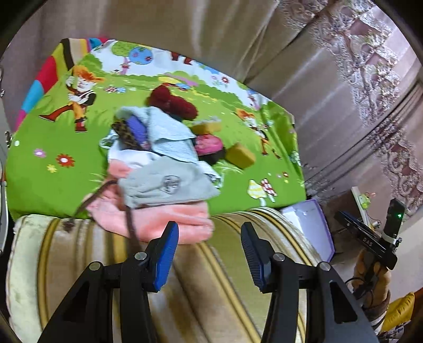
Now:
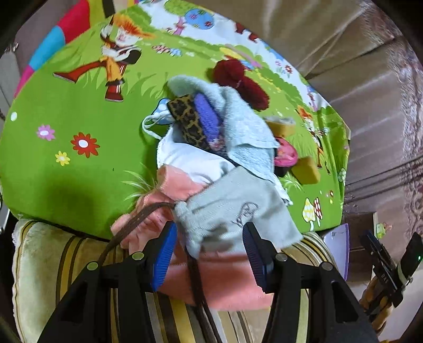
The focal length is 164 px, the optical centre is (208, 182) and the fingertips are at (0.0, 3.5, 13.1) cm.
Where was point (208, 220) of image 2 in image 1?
[138, 186]
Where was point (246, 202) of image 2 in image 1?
[167, 175]
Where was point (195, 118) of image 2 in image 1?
[128, 130]
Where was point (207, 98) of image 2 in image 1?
[137, 117]
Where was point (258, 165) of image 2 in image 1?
[179, 153]
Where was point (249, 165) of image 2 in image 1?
[171, 153]
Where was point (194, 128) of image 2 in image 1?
[129, 137]
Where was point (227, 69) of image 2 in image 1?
[156, 94]
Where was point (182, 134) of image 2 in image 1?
[124, 143]
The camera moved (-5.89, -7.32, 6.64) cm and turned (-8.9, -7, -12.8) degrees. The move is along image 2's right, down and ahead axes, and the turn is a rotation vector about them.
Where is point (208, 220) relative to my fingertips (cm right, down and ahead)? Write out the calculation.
Same point in image 1: (138, 186)
Lens distortion: small
Corrected for the turn = (138, 186) rotated by (8.9, 7, 12.8) degrees = (163, 148)
Disparity in y = 148 - 220 = -72 px
Pixels from centre = 148 - 182 = -34 px
Depth = (focal length * move down - pixels from centre * move ahead) / disparity = (164 * (-7.32) - (-34) * 6.64) / (-72) = (-1200.48 - (-225.76)) / (-72) = -974.72 / (-72) = 13.5 cm
Right of the camera = (x - centre x) * depth / focal length = (208 - 208) * 13.5 / 164 = 0.0 cm
Down from the camera = (y - centre y) * depth / focal length = (220 - 182) * 13.5 / 164 = 3.1 cm
Offset = (right, down, depth) - fingertips = (0.0, 3.1, 13.5) - (0.0, 3.5, 13.1) = (0.0, -0.4, 0.4) cm
Would the fingertips close on that exact spot? maybe
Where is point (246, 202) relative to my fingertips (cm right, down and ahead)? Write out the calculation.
Same point in image 1: (167, 175)
Lens distortion: small
Corrected for the turn = (167, 175) rotated by (8.9, 7, 12.8) degrees = (192, 143)
Disparity in y = 143 - 202 = -59 px
Pixels from centre = 143 - 182 = -39 px
Depth = (focal length * move down - pixels from centre * move ahead) / disparity = (164 * (-7.32) - (-39) * 6.64) / (-59) = (-1200.48 - (-258.96)) / (-59) = -941.52 / (-59) = 16.0 cm
Right of the camera = (x - centre x) * depth / focal length = (246 - 208) * 16.0 / 164 = 3.7 cm
Down from the camera = (y - centre y) * depth / focal length = (202 - 182) * 16.0 / 164 = 2.0 cm
Offset = (right, down, depth) - fingertips = (3.7, 2.0, 16.0) - (0.0, 3.5, 13.1) = (3.7, -1.5, 2.9) cm
Would the fingertips close on that exact spot? no
